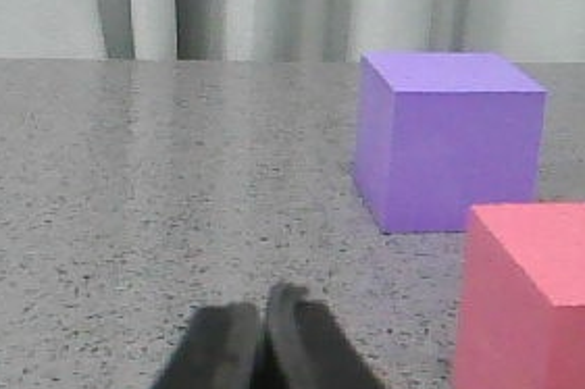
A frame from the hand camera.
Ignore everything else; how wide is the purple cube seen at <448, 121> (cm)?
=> I'd say 7.8 cm.
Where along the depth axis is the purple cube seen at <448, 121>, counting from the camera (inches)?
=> I'd say 15.5 in.
